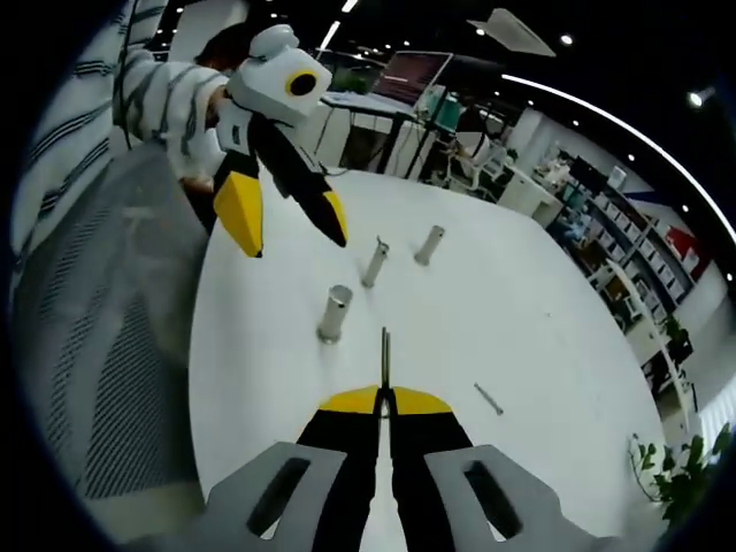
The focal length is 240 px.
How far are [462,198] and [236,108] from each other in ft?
2.308

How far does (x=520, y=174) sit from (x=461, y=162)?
1436 millimetres

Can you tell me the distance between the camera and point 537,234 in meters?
0.806

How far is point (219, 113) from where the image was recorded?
115 millimetres

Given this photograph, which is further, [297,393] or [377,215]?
[377,215]

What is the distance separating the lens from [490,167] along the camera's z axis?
3097mm

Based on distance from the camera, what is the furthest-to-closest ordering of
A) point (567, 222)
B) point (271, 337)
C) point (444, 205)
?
point (567, 222) > point (444, 205) > point (271, 337)

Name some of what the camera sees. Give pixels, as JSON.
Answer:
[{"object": "cotter pin", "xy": [385, 355]}]

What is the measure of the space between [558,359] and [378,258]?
36.5 centimetres

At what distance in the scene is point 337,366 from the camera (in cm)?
21.9

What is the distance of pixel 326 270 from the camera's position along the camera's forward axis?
0.982 ft

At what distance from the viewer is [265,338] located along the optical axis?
0.690 feet

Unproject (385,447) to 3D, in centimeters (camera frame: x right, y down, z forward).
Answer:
(0.5, 14.4, 17.5)

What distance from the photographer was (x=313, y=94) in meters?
0.153

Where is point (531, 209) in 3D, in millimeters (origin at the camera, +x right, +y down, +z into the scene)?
(2205, -1031, 2937)

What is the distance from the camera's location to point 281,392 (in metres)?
0.181

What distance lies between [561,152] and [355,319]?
5.745 m

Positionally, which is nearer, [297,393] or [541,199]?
[297,393]
